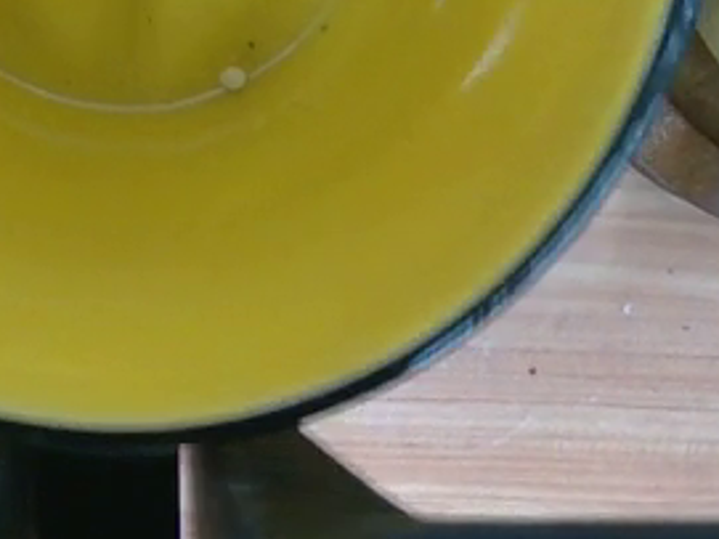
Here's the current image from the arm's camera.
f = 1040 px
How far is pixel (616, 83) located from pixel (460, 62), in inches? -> Best guess: 1.0in.
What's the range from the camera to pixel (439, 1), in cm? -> Around 11.8cm.
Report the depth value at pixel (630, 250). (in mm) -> About 198mm from the camera.
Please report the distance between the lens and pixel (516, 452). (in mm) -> Roughly 209mm from the viewpoint.
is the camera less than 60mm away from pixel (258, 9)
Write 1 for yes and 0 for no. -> 0
